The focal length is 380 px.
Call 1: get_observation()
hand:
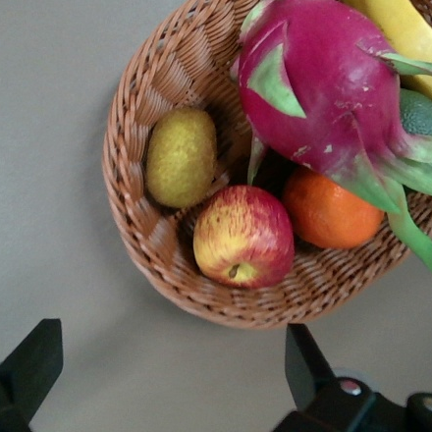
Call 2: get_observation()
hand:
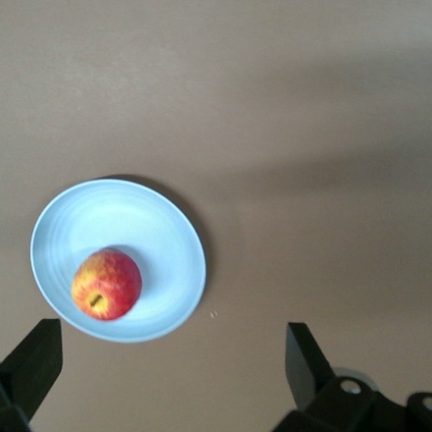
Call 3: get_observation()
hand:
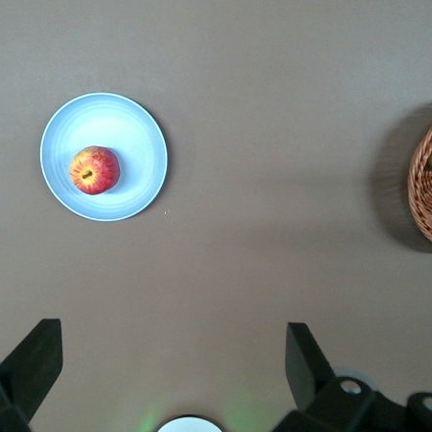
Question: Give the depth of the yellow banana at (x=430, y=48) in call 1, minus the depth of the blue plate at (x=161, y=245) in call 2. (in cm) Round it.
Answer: -15

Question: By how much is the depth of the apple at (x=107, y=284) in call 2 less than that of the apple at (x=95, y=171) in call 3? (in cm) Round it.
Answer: 17

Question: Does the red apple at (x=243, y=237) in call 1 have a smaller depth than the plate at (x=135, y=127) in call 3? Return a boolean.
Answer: True

